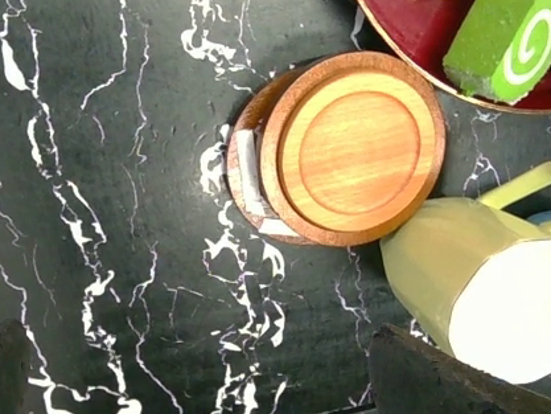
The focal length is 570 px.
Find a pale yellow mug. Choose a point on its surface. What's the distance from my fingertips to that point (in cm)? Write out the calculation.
Where the fingertips would meet: pixel (197, 331), depth ≈ 14.9 cm
Pale yellow mug: pixel (494, 281), depth ≈ 27.4 cm
Forward = object depth - fingertip depth = 27.4 - 14.9 = 12.5 cm
Right of the fingertips ≈ 14.1 cm
Down from the fingertips ≈ -0.9 cm
Total distance = √(forward² + right² + down²) = √(12.5² + 14.1² + (-0.9)²) = 18.9 cm
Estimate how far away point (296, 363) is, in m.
0.41
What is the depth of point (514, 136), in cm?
36.9
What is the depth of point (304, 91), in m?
0.30
